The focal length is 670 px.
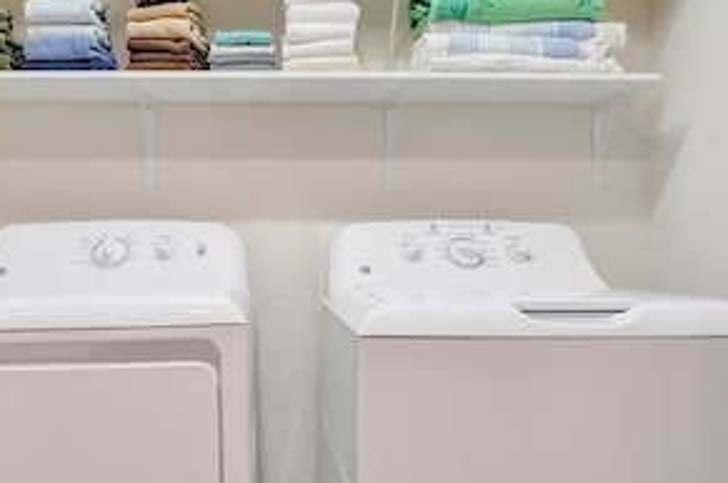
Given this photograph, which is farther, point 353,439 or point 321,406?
point 321,406

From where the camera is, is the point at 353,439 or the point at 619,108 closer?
the point at 353,439

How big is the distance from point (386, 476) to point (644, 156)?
1.43 metres

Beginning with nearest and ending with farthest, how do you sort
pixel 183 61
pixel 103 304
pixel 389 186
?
1. pixel 103 304
2. pixel 183 61
3. pixel 389 186

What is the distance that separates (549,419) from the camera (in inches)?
45.2

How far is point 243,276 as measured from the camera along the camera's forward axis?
5.83 ft

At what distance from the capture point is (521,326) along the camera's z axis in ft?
3.76

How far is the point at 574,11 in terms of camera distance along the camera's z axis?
5.79ft

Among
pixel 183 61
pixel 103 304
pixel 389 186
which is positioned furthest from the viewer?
pixel 389 186

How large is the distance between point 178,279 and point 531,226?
96cm

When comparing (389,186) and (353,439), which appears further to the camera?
(389,186)

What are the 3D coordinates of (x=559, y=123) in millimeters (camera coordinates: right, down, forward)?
(569, -351, 2094)

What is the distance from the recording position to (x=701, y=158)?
1832 mm

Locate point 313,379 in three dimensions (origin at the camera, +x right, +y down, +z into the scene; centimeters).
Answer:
(-16, 41, 199)

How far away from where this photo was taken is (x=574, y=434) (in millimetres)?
1151

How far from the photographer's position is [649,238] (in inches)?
83.4

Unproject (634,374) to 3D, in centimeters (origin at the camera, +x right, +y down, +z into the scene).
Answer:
(44, 22, 117)

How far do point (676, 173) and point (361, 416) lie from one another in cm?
129

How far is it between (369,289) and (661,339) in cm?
71

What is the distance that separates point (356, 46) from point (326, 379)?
962 mm

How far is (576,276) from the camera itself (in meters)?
1.85

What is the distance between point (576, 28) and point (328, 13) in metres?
0.63

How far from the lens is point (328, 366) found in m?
1.64
